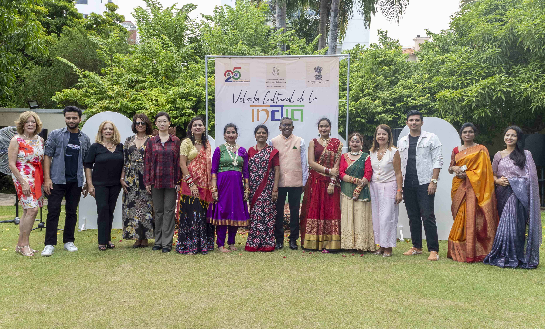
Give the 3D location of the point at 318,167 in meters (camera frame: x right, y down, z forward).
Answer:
(0.55, 0.04, 4.66)

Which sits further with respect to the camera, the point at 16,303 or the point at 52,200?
the point at 52,200

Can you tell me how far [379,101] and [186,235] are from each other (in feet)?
30.5

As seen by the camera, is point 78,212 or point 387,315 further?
point 78,212

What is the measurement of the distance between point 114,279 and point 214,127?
6.16 meters

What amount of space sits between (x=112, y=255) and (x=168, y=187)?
1001mm

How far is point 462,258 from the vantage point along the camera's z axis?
4.32 meters

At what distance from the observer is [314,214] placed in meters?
4.72

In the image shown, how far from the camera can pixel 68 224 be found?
15.3 feet

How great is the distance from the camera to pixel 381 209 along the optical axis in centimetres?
456

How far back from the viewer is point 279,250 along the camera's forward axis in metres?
4.80

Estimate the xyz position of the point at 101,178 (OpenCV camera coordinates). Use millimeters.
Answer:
(-2028, 171, 4648)

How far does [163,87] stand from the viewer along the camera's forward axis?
1162 centimetres

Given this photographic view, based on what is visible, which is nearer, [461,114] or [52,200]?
[52,200]

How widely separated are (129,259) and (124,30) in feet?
62.4

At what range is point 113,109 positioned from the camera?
1093 cm

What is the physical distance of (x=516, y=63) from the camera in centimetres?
932

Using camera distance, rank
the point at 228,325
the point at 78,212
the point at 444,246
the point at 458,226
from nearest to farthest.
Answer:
the point at 228,325 < the point at 458,226 < the point at 444,246 < the point at 78,212

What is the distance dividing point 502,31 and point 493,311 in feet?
26.9

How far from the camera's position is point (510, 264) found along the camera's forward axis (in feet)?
13.3

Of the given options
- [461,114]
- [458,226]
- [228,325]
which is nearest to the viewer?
[228,325]

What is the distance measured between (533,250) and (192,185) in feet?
12.1

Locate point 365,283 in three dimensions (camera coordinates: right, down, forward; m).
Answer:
(0.84, 1.07, 3.55)
